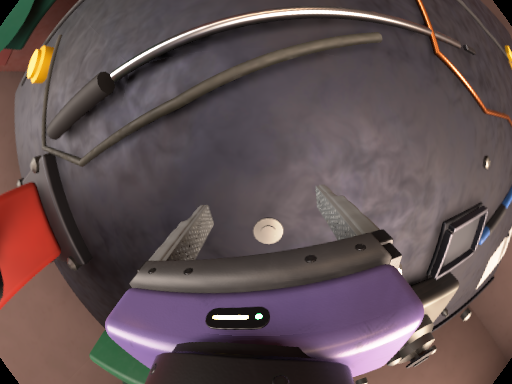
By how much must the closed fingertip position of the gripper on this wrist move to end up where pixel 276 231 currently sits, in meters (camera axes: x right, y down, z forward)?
(0.024, 0.043, 0.079)

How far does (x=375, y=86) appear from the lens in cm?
19.2

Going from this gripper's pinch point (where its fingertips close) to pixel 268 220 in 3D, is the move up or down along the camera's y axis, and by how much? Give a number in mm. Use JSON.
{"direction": "down", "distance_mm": 26}

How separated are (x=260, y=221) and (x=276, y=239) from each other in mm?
39

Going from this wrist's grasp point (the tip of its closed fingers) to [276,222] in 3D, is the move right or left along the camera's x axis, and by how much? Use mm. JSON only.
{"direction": "right", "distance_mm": 23}

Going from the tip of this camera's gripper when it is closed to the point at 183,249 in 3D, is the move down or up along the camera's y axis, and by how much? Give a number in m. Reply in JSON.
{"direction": "down", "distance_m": 0.027}

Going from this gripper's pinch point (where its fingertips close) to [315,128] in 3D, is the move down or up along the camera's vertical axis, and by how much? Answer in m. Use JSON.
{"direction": "up", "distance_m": 0.096}

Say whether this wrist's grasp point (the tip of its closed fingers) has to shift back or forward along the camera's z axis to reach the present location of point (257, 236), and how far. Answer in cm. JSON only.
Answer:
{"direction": "forward", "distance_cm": 8.3}

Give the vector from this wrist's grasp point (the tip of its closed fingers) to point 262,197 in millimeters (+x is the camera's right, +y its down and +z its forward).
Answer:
(2, -7, 67)

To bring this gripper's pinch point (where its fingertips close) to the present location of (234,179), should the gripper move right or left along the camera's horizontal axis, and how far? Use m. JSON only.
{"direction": "left", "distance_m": 0.035}

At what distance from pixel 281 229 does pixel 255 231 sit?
3.8 centimetres

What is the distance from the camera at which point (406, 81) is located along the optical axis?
0.180 metres

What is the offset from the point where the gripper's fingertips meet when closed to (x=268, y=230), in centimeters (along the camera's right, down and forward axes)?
(1.1, 4.1, 7.5)

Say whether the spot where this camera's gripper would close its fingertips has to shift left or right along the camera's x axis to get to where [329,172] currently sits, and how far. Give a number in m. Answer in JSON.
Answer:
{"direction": "right", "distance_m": 0.094}

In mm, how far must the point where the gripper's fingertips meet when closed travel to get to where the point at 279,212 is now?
78

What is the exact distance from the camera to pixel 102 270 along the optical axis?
1.121 feet

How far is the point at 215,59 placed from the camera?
7.69 inches

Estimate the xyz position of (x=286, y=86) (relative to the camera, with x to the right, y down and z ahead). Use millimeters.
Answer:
(39, -134, 204)

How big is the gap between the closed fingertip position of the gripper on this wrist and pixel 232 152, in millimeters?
91

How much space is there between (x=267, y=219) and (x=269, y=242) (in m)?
0.039
